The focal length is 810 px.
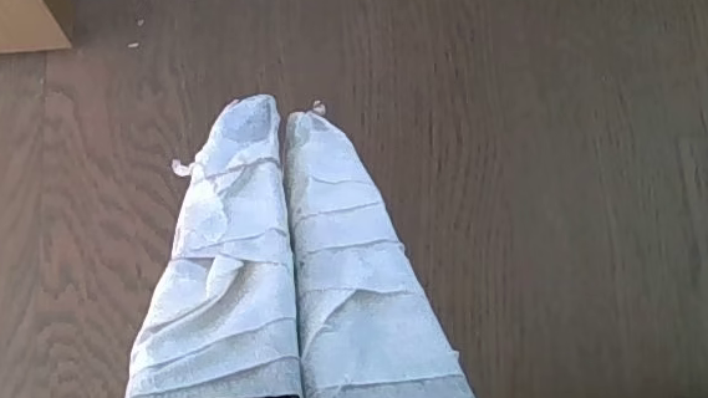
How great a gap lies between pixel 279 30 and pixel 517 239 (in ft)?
0.902

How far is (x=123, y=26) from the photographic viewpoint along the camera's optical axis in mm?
725

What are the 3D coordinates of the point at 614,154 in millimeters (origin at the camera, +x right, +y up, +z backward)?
(215, 39, -745)

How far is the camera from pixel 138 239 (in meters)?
0.685

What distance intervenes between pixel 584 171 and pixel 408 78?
166 mm

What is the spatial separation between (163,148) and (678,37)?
0.463 meters

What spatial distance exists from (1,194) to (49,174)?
45 mm

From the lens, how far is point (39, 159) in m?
0.689

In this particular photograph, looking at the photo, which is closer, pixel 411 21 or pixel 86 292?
pixel 86 292

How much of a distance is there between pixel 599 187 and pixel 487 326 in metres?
0.154

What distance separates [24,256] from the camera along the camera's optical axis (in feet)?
2.197

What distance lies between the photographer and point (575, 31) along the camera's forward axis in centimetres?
76.7

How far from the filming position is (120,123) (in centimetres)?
70.4

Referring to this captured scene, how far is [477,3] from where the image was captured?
764 mm

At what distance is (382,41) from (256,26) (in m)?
0.114

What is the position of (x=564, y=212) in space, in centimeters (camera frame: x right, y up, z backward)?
(17.1, -1.0, -73.0)

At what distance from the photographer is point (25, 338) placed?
0.657 meters

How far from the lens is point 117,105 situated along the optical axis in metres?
0.708

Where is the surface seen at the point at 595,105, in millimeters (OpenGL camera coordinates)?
(203, 83, -753)
